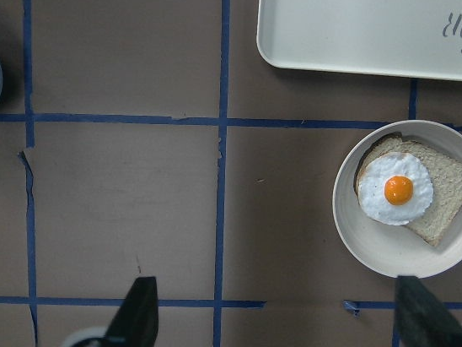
Q: Starting from the middle of the photo, should the arm slide right or left to touch the egg at (394, 182)?
A: right
Q: Does moving the egg at (394, 182) to the image centre require decreasing its x-coordinate?
A: yes
